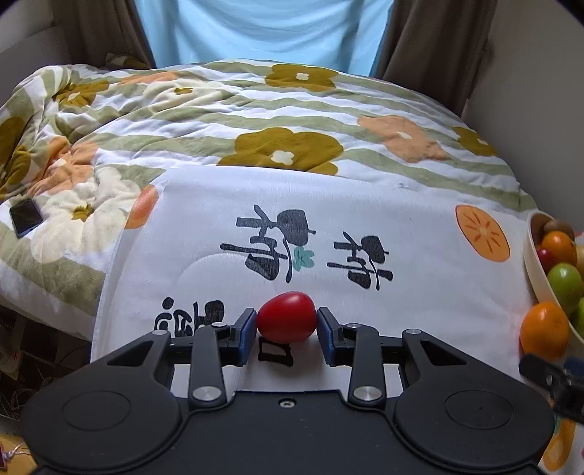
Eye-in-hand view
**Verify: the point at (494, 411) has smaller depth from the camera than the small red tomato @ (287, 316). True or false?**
true

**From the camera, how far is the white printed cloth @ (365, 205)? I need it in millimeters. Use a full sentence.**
In camera coordinates, the white printed cloth @ (365, 205) has a depth of 242 mm.

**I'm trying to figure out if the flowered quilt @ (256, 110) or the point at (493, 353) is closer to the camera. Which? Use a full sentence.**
Comparing the flowered quilt @ (256, 110) and the point at (493, 353), the smaller distance from the camera belongs to the point at (493, 353).

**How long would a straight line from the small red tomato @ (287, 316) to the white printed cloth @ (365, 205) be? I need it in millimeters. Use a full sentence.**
The 3D distance between the small red tomato @ (287, 316) and the white printed cloth @ (365, 205) comes to 147 mm.

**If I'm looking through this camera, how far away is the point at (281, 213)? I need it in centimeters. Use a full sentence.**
The point at (281, 213) is at a depth of 22.3 cm.

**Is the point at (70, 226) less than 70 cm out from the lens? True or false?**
true

